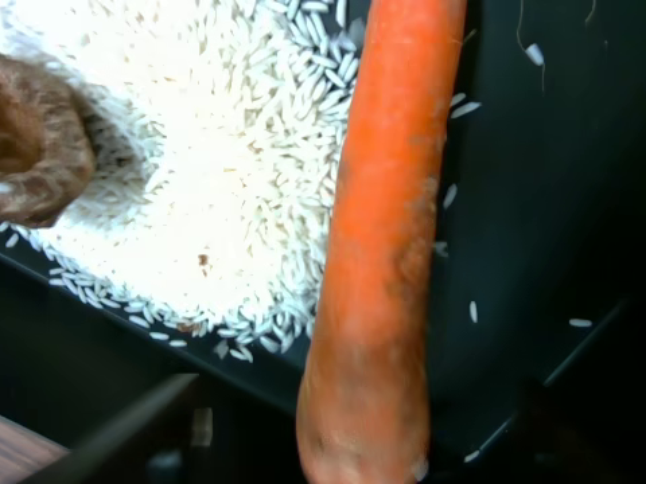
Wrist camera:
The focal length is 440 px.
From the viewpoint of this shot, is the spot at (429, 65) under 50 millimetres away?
No.
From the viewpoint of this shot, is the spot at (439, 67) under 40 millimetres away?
No.
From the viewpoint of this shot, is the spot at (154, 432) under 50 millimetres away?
No.
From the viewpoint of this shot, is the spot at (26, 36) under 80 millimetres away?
No.
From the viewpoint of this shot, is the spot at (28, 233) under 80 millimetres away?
No.
